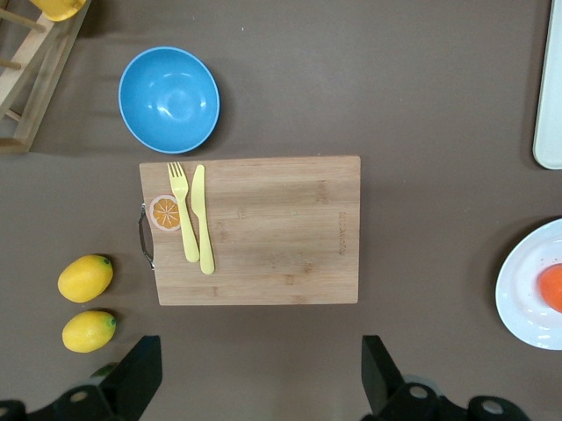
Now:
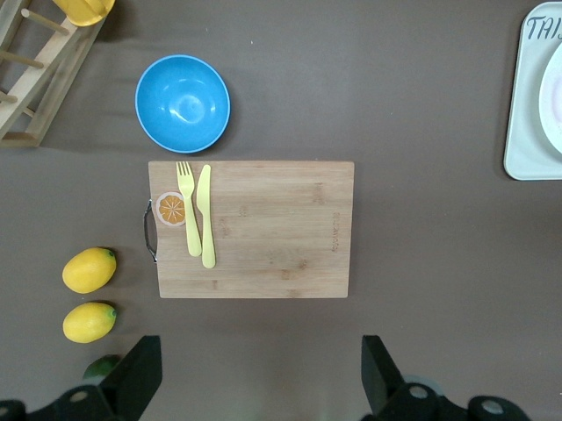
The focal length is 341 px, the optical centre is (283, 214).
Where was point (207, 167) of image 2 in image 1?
[201, 167]
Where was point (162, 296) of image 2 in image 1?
[161, 303]
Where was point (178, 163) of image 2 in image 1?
[169, 164]
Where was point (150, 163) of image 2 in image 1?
[141, 165]
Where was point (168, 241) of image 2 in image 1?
[164, 247]
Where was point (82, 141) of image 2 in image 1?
[71, 145]
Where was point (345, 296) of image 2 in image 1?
[355, 301]
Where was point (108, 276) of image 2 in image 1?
[104, 284]
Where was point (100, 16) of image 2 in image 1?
[75, 8]
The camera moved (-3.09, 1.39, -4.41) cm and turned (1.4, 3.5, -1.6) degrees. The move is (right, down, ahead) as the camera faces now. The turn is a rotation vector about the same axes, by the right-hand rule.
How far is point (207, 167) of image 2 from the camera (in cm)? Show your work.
In image 1: (201, 167)
Lens distortion: small
Without the rotation = (201, 167) rotated by (-1.4, -3.5, 1.6) degrees = (180, 172)
Parallax in x = 180 − 207 = -27 px
Pixels from centre = 180 − 283 = -103 px
Depth = (focal length × move right − pixels from centre × move ahead) / parallax = (341 × (-3.09) − (-103) × (-4.41)) / (-27) = (-1053.69 − 454.23) / (-27) = -1507.92 / (-27) = 55.8 cm
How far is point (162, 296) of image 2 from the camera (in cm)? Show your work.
In image 1: (161, 303)
Lens distortion: small
Without the rotation = (161, 303) rotated by (-1.4, -3.5, 1.6) degrees = (133, 310)
Parallax in x = 133 − 162 = -29 px
Pixels from centre = 133 − 283 = -150 px
Depth = (focal length × move right − pixels from centre × move ahead) / parallax = (341 × (-3.09) − (-150) × (-4.41)) / (-29) = (-1053.69 − 661.5) / (-29) = -1715.19 / (-29) = 59.1 cm
